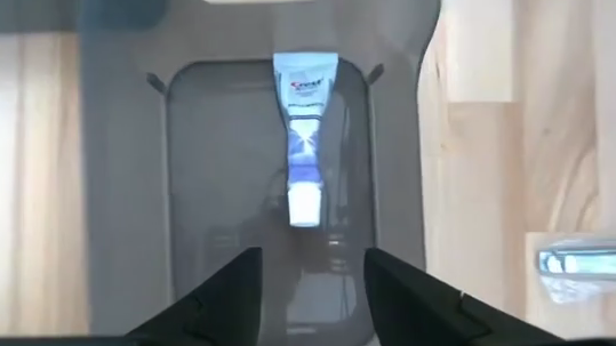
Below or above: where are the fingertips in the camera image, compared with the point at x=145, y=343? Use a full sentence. In the camera image, the fingertips are above the point at x=145, y=343.
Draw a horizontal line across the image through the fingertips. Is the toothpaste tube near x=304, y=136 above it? Yes.
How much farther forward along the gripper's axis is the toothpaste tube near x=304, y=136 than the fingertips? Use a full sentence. The toothpaste tube near x=304, y=136 lies ahead of the gripper tips, along the gripper axis, by 3.5 inches.
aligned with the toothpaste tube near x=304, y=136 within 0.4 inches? No.
